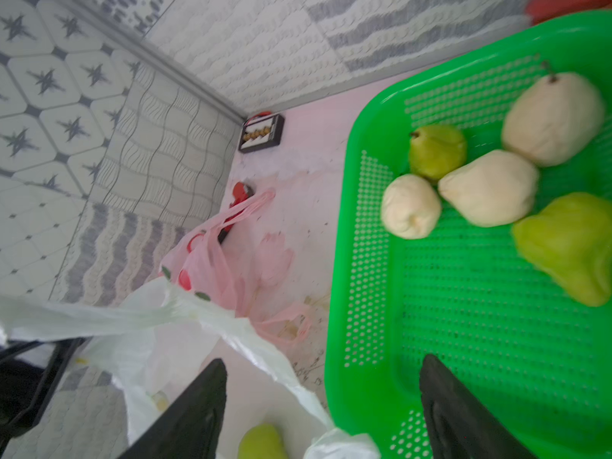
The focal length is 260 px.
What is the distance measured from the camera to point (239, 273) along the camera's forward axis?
57.4 cm

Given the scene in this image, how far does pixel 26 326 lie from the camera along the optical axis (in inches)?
6.12

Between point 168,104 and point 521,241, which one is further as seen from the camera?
point 168,104

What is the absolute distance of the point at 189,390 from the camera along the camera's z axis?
7.8cm

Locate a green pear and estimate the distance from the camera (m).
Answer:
(262, 441), 0.379 m

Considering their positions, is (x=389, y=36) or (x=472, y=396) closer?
(x=472, y=396)

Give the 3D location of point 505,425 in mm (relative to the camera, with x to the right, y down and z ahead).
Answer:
(193, 176, 240)

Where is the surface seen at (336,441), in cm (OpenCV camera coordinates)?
(2.0, 12.5, 16.3)

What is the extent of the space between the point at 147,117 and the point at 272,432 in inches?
25.77

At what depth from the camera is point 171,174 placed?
2.164 ft

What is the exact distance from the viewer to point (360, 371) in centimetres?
28.8

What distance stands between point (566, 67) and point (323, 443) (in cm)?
35.3

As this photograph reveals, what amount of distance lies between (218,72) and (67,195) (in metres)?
0.393

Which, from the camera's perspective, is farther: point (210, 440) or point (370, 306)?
point (370, 306)

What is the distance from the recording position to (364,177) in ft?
1.067

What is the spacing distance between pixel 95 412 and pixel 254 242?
19.30 inches

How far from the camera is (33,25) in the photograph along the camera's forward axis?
1.564 ft

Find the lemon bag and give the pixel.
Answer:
(147,349)

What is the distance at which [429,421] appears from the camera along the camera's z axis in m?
0.088
